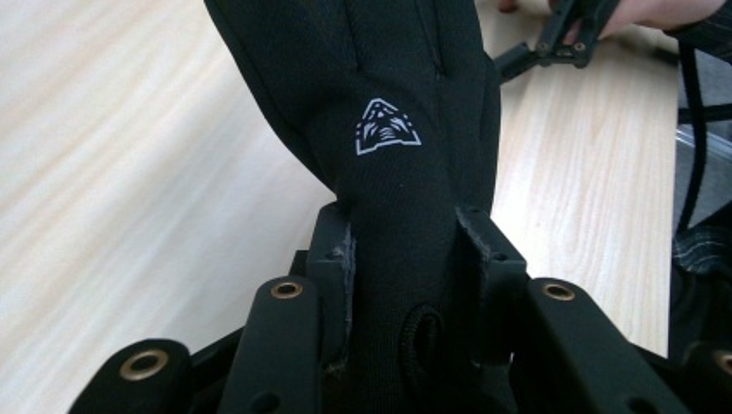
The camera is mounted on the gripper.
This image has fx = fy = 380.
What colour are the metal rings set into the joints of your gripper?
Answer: They are a brassy gold colour.
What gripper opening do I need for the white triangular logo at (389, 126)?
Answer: 1.5 centimetres
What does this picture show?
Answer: It shows a black gripper holding a black fabric item, which looks like a glove, over a light wooden table.
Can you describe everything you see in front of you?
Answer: My gripper's two black jaws are closed around a piece of black fabric that looks like a glove, with a pale triangular emblem printed on it. It is over a light wood-grain table. At the upper right, part of a person's hand is visible next to another black jointed device.
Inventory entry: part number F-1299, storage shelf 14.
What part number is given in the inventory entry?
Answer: F-1299
